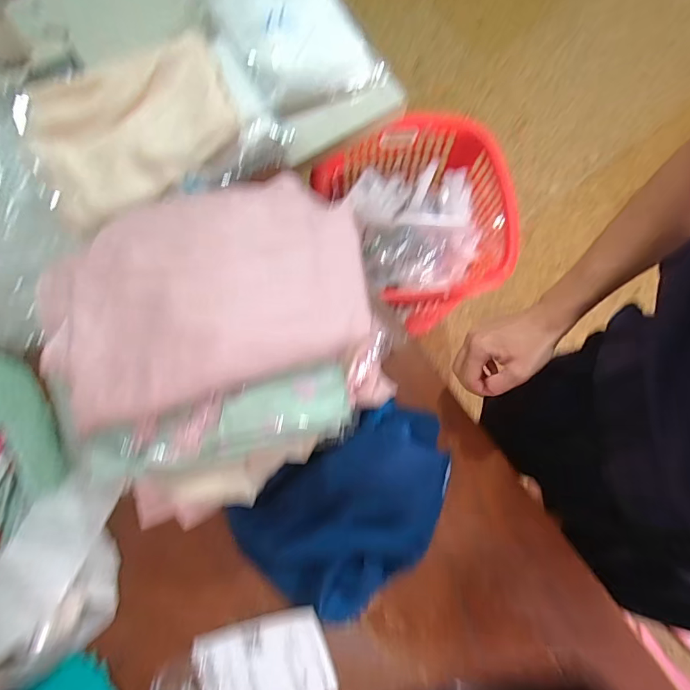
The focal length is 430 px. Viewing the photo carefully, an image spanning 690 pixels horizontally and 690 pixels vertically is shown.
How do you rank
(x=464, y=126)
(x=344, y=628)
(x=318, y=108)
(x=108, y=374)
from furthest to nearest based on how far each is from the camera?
(x=464, y=126)
(x=318, y=108)
(x=344, y=628)
(x=108, y=374)

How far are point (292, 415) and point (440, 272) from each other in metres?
0.728

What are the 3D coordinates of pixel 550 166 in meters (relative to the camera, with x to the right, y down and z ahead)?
(0.753, -0.655, 1.593)

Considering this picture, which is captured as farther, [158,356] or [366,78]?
[366,78]

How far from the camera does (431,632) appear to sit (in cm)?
51.8

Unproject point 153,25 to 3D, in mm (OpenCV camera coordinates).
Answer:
(-368, -614, 836)

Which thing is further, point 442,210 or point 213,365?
point 442,210

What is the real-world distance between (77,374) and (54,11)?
0.821 metres

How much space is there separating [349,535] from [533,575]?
0.793ft

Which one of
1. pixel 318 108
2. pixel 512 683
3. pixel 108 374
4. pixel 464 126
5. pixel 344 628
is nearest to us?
pixel 108 374

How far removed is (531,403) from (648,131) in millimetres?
1619

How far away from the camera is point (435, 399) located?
0.593m

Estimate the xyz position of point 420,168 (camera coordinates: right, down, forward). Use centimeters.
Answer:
(18.6, -43.7, 107.4)

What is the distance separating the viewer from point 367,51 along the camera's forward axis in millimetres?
725

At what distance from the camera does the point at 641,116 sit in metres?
1.626

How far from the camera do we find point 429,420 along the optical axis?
0.578 meters

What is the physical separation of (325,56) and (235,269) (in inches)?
19.37

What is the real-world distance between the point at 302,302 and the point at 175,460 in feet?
0.618

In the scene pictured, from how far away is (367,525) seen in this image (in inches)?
20.80

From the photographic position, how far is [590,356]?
21.38 inches

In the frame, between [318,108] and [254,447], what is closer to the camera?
[254,447]

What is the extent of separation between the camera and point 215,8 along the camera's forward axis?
69.2cm

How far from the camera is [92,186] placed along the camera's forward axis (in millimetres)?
585
